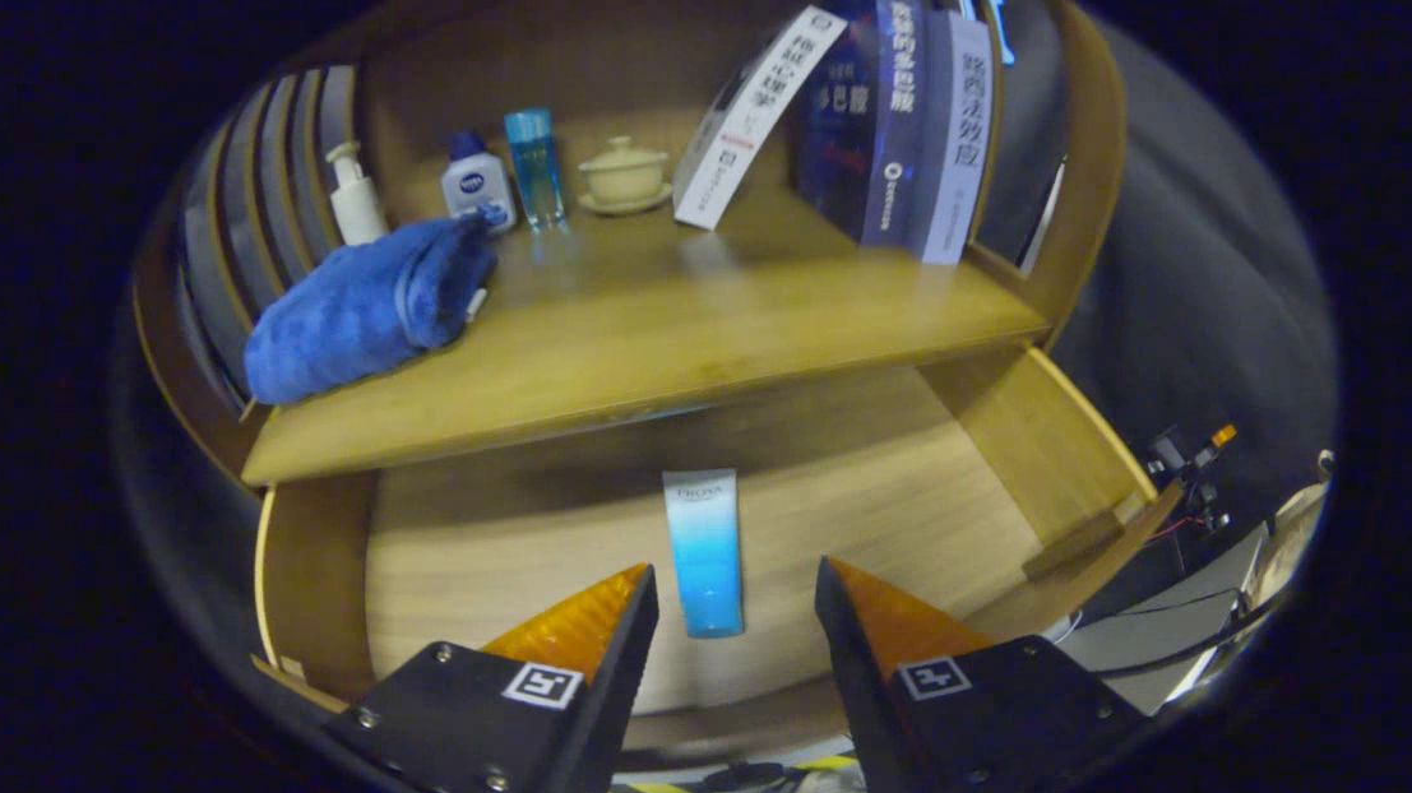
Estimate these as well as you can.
Input: What gripper opening do I need for the white-to-blue tube at pixel x=703, y=504?
1: 3.6 cm
2: 2.0 cm
Output: 1: 3.6 cm
Input: Along the viewing direction, how far away is the white-to-blue tube at pixel x=703, y=504?
1: 3.0 cm
2: 24.7 cm
3: 12.3 cm
4: 6.1 cm
Output: 2: 24.7 cm
